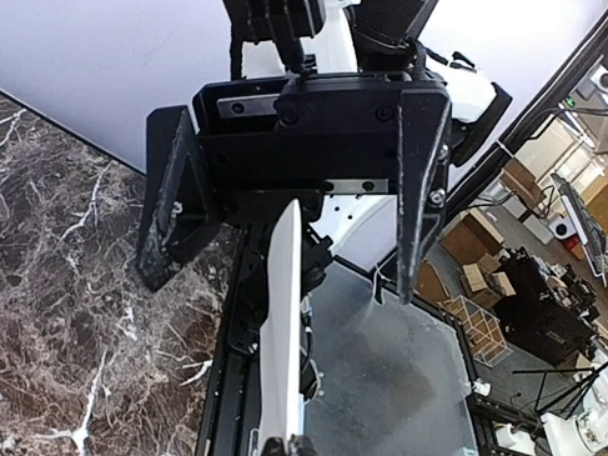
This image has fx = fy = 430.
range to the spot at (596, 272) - 54 cm
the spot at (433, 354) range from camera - 78 cm
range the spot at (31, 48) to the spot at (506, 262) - 361 cm
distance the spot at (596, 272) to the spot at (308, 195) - 56 cm
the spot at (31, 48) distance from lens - 57 cm
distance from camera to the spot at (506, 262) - 338 cm
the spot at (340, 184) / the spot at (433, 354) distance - 68 cm
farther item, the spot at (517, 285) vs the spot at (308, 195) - The spot at (517, 285)
